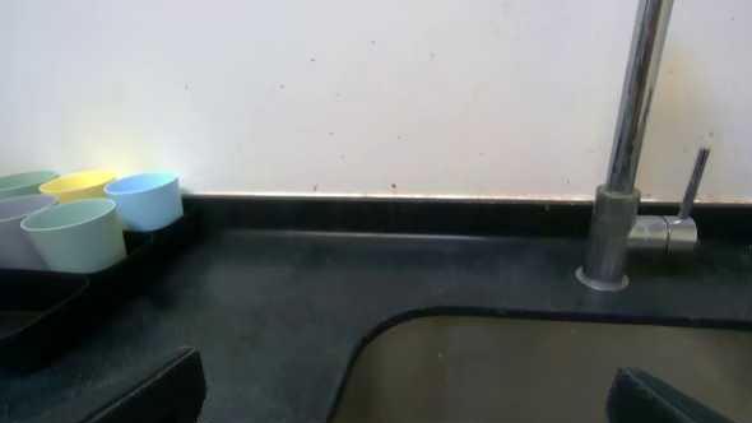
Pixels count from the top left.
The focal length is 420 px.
To open up the sideways distance to the faucet at [621, 231], should the arm shift left or right as seen by the wrist camera?
Left
Should the camera swing right or left to carry the black tray at [89, 294] away from the centre of the view?
Right
Swinging the camera left or right: which one points it more away from the black tray at [89, 294]?
Right
Which way, left or right, should you tell someone standing behind the camera and facing the same way to turn so the faucet at [621, 231] is straight ahead?
Right
